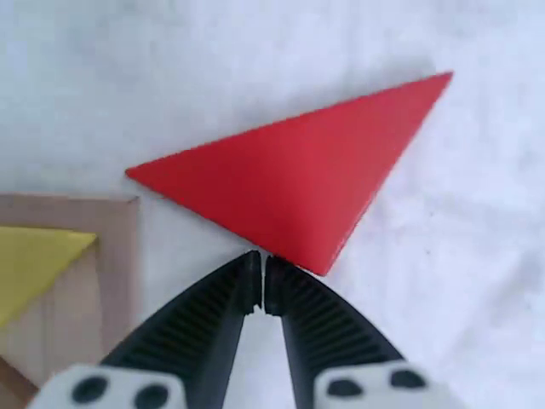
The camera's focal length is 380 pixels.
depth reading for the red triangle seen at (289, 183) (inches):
5
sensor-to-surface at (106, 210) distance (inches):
5
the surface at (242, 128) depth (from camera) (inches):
5
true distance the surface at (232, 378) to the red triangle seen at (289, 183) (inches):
3
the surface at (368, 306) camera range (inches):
5
